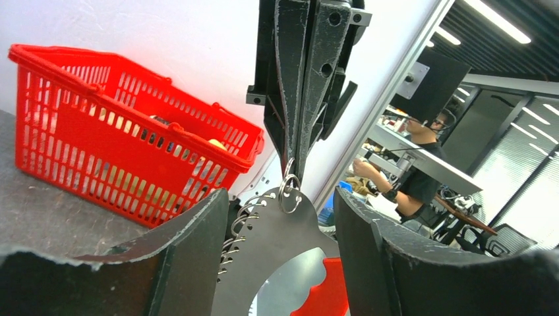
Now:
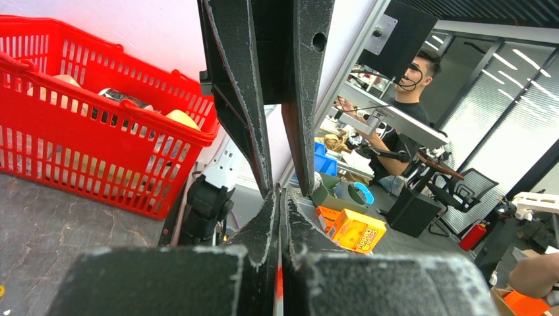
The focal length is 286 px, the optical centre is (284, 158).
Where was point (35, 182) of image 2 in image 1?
[79, 197]
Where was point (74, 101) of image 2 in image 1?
[128, 122]
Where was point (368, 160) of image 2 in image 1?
[394, 205]
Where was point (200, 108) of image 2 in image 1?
[235, 139]
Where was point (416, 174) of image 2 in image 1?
[443, 226]
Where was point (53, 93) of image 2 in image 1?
[111, 114]
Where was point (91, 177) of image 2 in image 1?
[131, 195]
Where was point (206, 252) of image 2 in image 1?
on the gripper
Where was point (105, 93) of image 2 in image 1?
[153, 119]
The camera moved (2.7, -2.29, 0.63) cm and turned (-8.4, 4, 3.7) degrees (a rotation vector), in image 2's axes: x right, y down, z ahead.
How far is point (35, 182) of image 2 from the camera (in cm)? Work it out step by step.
In image 1: (79, 197)
Lens distortion: small
With the camera's turn undone = (79, 197) rotated by (8.4, -4, -3.7) degrees = (52, 170)
Shift in x = 52 - 35 = 17 px
Pixels from centre = 52 - 284 = -232 px
Depth = (focal length · move right - pixels from centre · move ahead) / shift = (286 · 2.7 - (-232) · 0.63) / 17 = (772.2 - (-146.16)) / 17 = 918.36 / 17 = 54.0 cm
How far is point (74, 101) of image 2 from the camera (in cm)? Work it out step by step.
In image 1: (128, 122)
Lens distortion: small
With the camera's turn undone = (128, 122) rotated by (8.4, -4, -3.7) degrees = (93, 87)
Shift in x = 93 - 74 = 19 px
Pixels from centre = 93 - 284 = -191 px
Depth = (focal length · move right - pixels from centre · move ahead) / shift = (286 · 2.7 - (-191) · 0.63) / 19 = (772.2 - (-120.33)) / 19 = 892.53 / 19 = 47.0 cm
